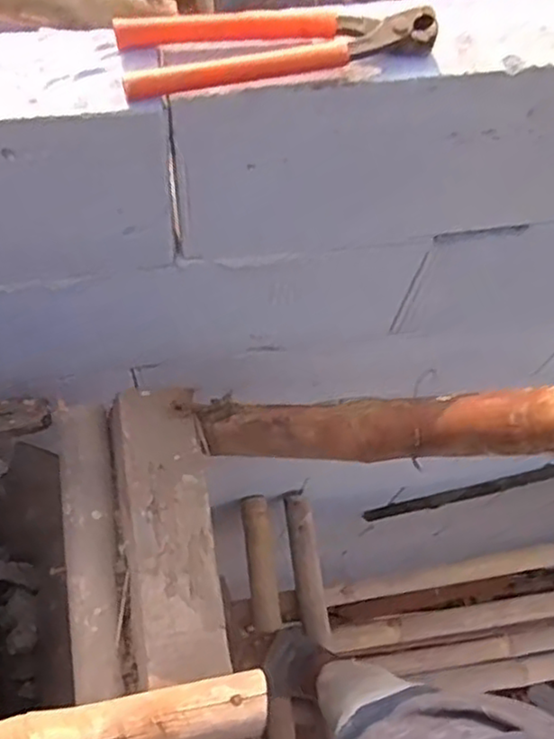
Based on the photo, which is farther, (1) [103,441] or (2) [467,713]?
(1) [103,441]

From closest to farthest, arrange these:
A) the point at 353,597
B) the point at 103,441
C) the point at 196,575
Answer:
the point at 196,575
the point at 103,441
the point at 353,597

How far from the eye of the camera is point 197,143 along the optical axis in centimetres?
56.4

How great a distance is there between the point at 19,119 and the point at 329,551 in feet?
7.973

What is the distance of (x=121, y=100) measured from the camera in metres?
0.521

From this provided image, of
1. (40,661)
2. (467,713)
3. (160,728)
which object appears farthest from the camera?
(40,661)

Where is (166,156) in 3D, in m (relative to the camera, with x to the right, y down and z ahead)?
(-0.086, -0.161, 0.569)

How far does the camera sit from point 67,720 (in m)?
0.485

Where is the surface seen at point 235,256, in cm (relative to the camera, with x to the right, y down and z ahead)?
(-4.1, -10.7, 70.8)

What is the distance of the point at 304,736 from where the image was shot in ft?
4.382

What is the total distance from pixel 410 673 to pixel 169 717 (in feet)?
3.610

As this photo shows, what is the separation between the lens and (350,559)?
8.676 ft

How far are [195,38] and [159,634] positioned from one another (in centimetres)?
46.9

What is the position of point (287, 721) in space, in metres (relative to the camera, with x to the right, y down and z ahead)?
(0.023, 0.708, 1.345)

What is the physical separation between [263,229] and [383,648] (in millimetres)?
1108

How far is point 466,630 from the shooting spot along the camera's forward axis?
5.029ft

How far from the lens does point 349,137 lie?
0.592 metres

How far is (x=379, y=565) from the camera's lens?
8.382 ft

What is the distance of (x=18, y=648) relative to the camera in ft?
3.276

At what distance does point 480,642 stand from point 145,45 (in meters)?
1.406

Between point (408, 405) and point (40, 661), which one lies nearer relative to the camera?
point (408, 405)

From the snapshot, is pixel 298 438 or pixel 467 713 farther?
pixel 298 438

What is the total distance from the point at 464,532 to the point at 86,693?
75.75 inches
